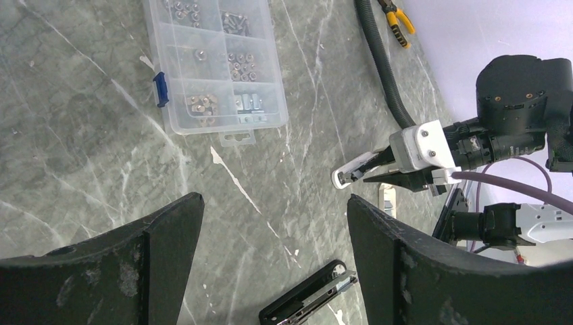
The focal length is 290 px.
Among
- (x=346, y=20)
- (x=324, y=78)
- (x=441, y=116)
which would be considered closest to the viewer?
(x=324, y=78)

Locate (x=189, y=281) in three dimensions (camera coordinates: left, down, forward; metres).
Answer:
(0.097, 0.118, 0.294)

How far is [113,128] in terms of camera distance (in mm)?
266

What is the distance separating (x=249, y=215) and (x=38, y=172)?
201 mm

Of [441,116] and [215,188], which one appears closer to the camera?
[215,188]

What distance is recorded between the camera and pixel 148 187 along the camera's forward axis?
0.918 ft

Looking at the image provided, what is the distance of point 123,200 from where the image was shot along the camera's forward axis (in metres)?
0.265

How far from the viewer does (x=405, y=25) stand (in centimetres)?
63.7

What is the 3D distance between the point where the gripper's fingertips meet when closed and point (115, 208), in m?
0.185

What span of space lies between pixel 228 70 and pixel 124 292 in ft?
0.863

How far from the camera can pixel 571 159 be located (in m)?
0.281

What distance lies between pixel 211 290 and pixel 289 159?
18.4cm

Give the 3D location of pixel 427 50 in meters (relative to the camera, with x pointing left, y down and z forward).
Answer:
(-0.364, -0.292, 0.744)

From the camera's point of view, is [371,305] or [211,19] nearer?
[371,305]

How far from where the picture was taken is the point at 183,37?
27.7 centimetres

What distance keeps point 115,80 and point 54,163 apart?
0.295 feet

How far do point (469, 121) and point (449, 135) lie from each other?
28mm

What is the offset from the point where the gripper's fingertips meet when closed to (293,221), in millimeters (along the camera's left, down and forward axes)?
(-16, 57, 238)

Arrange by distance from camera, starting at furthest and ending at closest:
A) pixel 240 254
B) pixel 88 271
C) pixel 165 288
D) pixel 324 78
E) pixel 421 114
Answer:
pixel 421 114, pixel 324 78, pixel 240 254, pixel 165 288, pixel 88 271

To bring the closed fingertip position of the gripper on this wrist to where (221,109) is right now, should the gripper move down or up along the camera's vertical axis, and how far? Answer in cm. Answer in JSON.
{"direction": "up", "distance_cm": 7.3}

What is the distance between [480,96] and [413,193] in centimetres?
34.0

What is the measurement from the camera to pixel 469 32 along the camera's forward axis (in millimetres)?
670

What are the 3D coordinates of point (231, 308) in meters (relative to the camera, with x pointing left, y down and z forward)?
(0.060, 0.158, 0.319)

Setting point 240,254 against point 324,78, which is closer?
point 240,254

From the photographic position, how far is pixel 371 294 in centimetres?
10.7

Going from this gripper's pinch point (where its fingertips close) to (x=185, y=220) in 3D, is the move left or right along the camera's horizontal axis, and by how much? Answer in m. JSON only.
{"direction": "left", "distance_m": 0.037}

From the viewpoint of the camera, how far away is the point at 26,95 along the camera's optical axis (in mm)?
230
